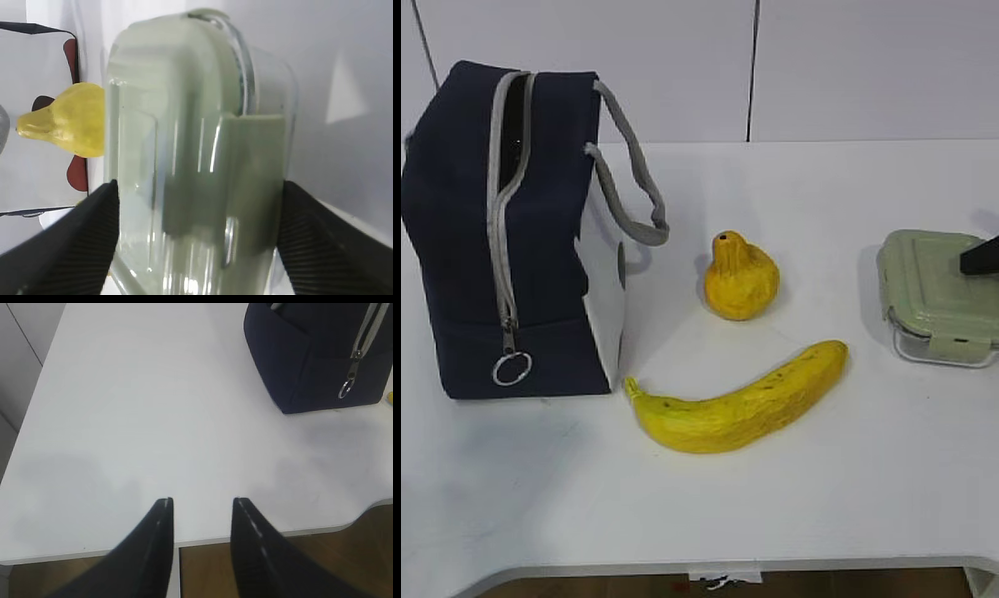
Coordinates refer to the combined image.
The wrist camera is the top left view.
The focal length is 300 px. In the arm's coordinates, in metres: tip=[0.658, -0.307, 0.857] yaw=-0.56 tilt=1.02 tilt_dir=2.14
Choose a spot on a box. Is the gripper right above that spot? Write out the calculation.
Box: at (196, 154)
Where the gripper would land: (195, 199)
Offset right in the image ≈ 0.018 m
Offset up in the image ≈ 0.021 m
Image right, in the arm's axes = (cos(yaw), sin(yaw)) = (cos(-0.56), sin(-0.56)) = (0.847, -0.531)
Image up, in the arm's axes = (-sin(yaw), cos(yaw)) = (0.531, 0.847)
Move = offset right · image right + offset up · image up = 0.018 · (0.847, -0.531) + 0.021 · (0.531, 0.847) = (0.026, 0.008) m
Target = tip + move = (0.658, -0.307) + (0.026, 0.008) = (0.684, -0.299) m
Distance to move = √(0.026² + 0.008²) = 0.027 m
Lined up (within 0.02 m)? 0.027 ≥ 0.02, so no
